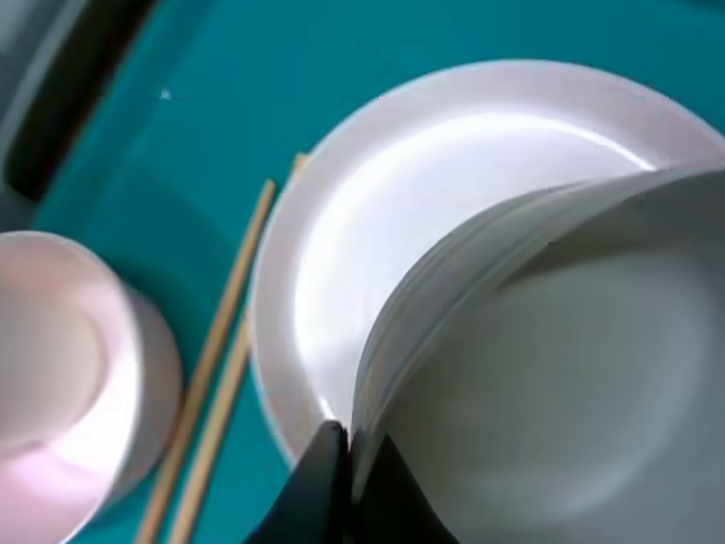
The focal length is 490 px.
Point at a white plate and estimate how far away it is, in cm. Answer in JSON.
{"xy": [372, 259], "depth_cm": 21.8}
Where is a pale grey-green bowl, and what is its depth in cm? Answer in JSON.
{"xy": [597, 377], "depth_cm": 11.1}
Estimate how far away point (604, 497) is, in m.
0.114
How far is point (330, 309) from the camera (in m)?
0.216
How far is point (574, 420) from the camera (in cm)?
11.3
